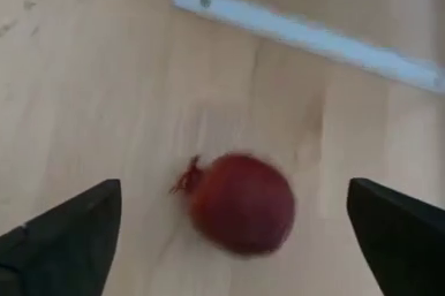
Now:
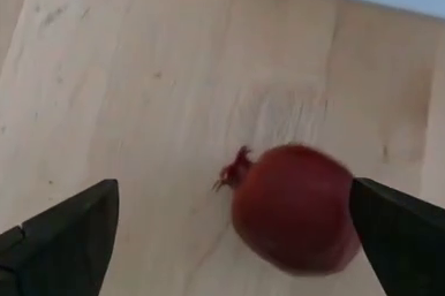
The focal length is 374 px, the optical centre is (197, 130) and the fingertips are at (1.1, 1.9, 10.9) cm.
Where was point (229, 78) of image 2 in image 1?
[173, 98]
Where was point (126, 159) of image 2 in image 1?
[83, 171]
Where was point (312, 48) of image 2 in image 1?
[238, 74]
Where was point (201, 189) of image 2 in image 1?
[153, 193]
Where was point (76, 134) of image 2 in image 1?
[31, 150]
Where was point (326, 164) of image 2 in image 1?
[267, 166]
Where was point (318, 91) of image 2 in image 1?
[244, 110]
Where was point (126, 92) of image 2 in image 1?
[78, 109]
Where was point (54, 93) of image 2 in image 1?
[4, 110]
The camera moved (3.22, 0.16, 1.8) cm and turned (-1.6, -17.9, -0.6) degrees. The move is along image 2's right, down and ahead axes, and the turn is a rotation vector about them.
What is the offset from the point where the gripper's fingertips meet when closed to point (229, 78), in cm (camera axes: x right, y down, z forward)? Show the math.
In image 1: (173, 98)
Lens distortion: small
With the camera's turn undone = (173, 98) rotated by (1.6, 17.9, 0.6) degrees = (292, 87)
Disparity in x = 292 − 229 = 63 px
Pixels from centre = 292 − 197 = 95 px
Depth = (focal length × move right − pixels from centre × move ahead) ÷ disparity = (374 × 3.22 − 95 × 1.8) ÷ 63 = (1204.28 − 171) ÷ 63 = 1033.28 ÷ 63 = 16.4 cm
Right of the camera = (x − centre x) × depth ÷ focal length = (229 − 197) × 16.4 ÷ 374 = 1.4 cm
Down from the camera = (y − centre y) × depth ÷ focal length = (78 − 130) × 16.4 ÷ 374 = -2.3 cm
From the fingertips = (right, down, depth) − fingertips = (1.4, -2.3, 16.4) − (1.1, 1.9, 10.9) = (0.3, -4.2, 5.5) cm
Would the fingertips close on that exact spot? no
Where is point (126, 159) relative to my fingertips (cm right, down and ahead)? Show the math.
In image 1: (83, 171)
Lens distortion: small
With the camera's turn undone = (83, 171) rotated by (1.6, 17.9, 0.6) degrees = (203, 158)
Disparity in x = 203 − 126 = 77 px
Pixels from centre = 203 − 197 = 6 px
Depth = (focal length × move right − pixels from centre × move ahead) ÷ disparity = (374 × 3.22 − 6 × 1.8) ÷ 77 = (1204.28 − 10.8) ÷ 77 = 1193.48 ÷ 77 = 15.5 cm
Right of the camera = (x − centre x) × depth ÷ focal length = (126 − 197) × 15.5 ÷ 374 = -2.9 cm
Down from the camera = (y − centre y) × depth ÷ focal length = (159 − 130) × 15.5 ÷ 374 = 1.2 cm
From the fingertips = (right, down, depth) − fingertips = (-2.9, 1.2, 15.5) − (1.1, 1.9, 10.9) = (-4.0, -0.7, 4.6) cm
Would the fingertips close on that exact spot? no
